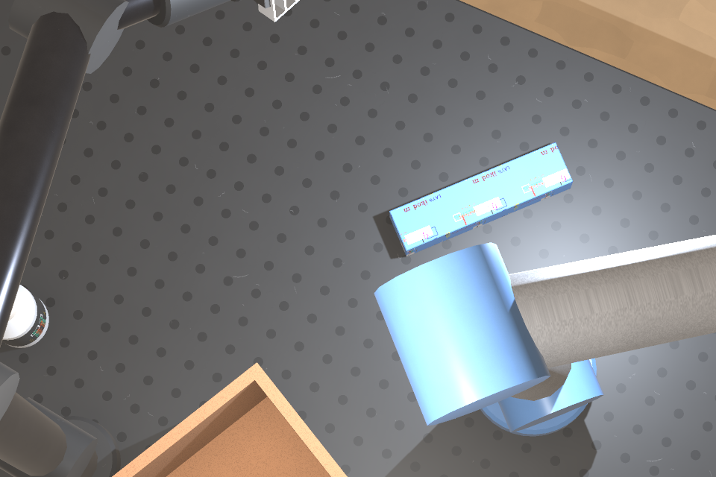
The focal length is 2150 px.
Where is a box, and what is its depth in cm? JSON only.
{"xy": [481, 199], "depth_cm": 212.7}
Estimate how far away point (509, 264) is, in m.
2.154
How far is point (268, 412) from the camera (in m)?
2.133
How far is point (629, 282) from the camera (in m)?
1.561
